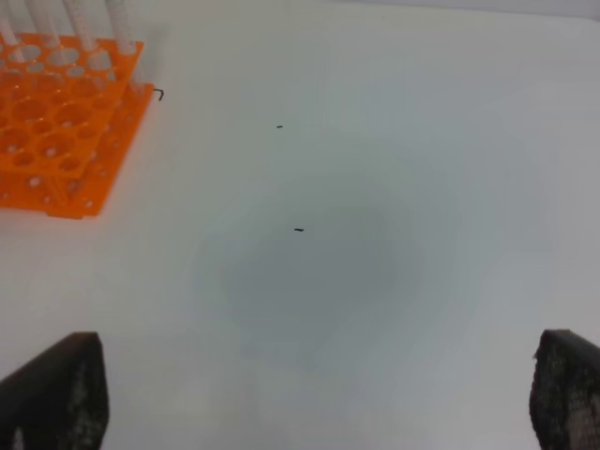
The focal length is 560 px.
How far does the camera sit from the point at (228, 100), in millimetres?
575

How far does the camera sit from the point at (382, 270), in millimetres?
439

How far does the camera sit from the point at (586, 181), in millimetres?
494

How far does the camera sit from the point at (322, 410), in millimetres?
371

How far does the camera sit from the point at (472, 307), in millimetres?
418

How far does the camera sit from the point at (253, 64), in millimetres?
613

